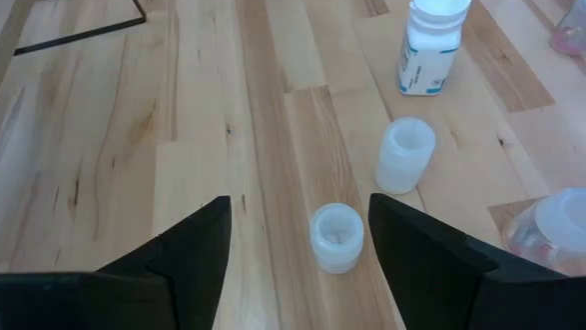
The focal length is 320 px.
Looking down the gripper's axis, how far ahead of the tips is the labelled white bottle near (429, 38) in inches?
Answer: Estimated 6.3 inches.
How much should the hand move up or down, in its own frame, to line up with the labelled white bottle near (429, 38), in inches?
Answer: The gripper should go 2.1 inches up.
